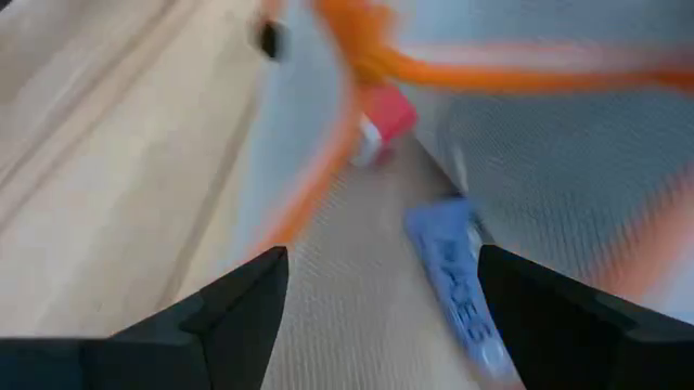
**How far back from the lens is the blue packet seen at (455, 283)? No need to be exact. Answer in a sentence.**
The distance between the camera and the blue packet seen at (455, 283) comes out to 20 centimetres.

**If you measured straight from point (330, 307) to the blue packet seen at (455, 283) with a ruler, what would you get? No need to be exact. Answer in a sentence.**
As the crow flies, point (330, 307) to the blue packet seen at (455, 283) is 7 centimetres.

**Is point (245, 275) set back farther from the camera than point (330, 307)? Write 1 for yes and 0 for no.**
0

**Who is nearer to the camera, point (78, 216) or point (164, 59)? Answer in a sentence.**
When point (78, 216) and point (164, 59) are compared by distance to the camera, the closer is point (78, 216).

